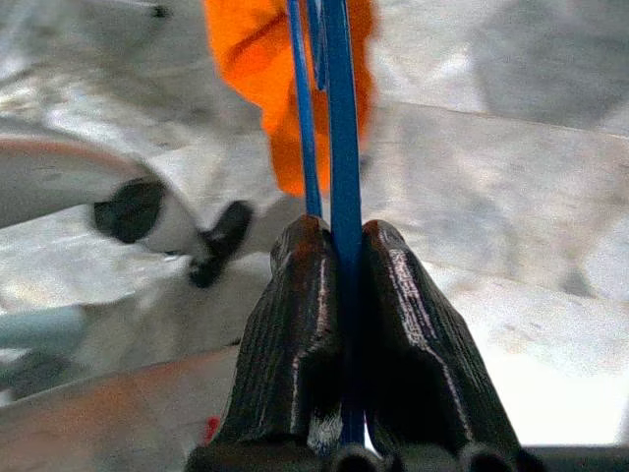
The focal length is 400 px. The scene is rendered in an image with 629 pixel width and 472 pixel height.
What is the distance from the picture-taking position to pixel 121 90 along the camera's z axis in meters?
0.925

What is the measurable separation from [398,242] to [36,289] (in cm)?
102.9

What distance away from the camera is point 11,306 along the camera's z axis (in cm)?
88.1

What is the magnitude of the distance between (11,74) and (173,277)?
713mm

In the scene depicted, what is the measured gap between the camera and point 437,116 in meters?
0.796

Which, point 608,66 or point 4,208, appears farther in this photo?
point 608,66

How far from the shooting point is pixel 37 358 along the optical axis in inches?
33.34

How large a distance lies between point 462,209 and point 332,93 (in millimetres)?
706

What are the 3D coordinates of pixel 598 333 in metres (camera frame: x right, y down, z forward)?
(0.468, 0.171, 0.663)

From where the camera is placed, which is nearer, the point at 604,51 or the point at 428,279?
the point at 428,279

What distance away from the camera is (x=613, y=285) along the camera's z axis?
0.672 metres

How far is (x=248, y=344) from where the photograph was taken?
6.2cm

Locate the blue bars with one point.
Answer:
(339, 118)

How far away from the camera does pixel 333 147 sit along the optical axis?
0.284 ft

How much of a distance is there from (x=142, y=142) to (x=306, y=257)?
93.0cm

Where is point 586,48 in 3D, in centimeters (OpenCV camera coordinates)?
(56.2, -38.1, 83.3)

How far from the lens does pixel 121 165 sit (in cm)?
41.9

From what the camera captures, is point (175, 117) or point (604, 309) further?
point (175, 117)
